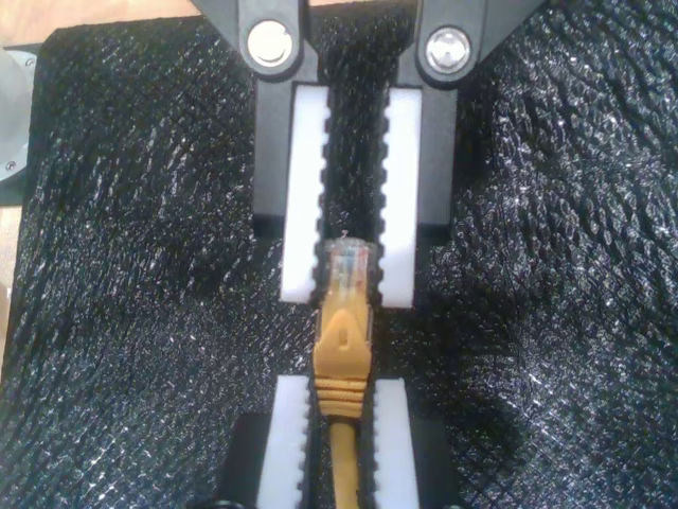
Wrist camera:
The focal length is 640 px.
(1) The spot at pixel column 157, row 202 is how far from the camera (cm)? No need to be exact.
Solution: 41
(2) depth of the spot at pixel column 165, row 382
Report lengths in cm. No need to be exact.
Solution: 38
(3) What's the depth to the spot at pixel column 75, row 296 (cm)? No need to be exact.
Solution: 40
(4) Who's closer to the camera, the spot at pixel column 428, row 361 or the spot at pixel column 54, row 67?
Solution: spot at pixel column 428, row 361
